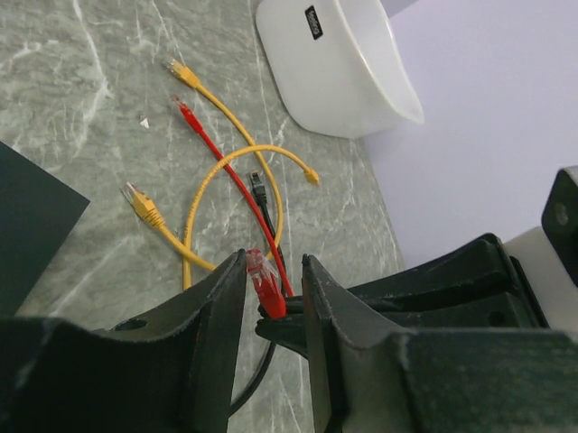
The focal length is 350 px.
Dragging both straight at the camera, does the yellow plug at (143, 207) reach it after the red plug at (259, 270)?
Yes.

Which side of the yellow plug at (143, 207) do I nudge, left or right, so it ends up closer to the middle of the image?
Left.

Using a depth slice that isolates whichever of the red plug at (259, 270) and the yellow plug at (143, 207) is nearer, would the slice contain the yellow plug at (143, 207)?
No.

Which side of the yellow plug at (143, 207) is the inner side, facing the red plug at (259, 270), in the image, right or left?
Right.

